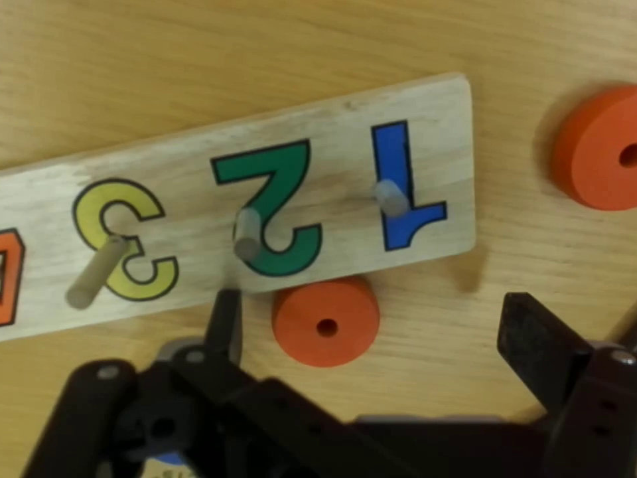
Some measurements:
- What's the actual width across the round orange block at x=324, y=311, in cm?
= 3.5
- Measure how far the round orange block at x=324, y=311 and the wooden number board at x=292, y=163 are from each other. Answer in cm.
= 5.1
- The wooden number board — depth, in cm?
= 14.0
